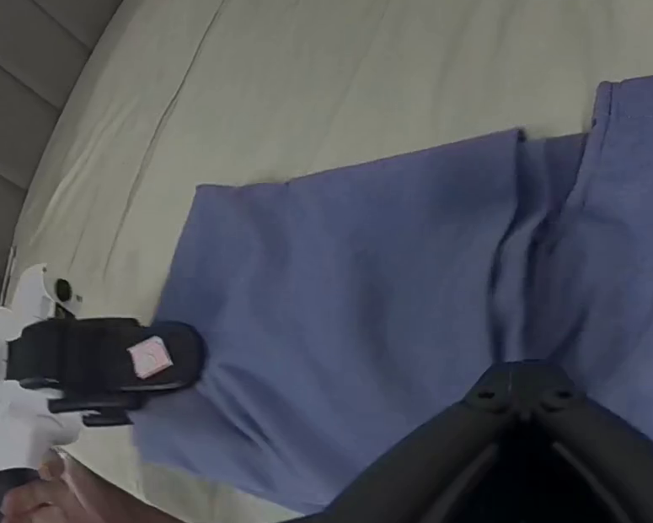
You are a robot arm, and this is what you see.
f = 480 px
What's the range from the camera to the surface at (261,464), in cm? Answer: 23.0 cm
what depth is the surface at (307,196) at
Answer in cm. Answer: 27.5 cm
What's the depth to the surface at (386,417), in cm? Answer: 19.8 cm
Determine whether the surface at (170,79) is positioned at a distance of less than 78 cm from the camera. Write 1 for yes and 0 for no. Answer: 1
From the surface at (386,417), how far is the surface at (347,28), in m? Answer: 0.266 m
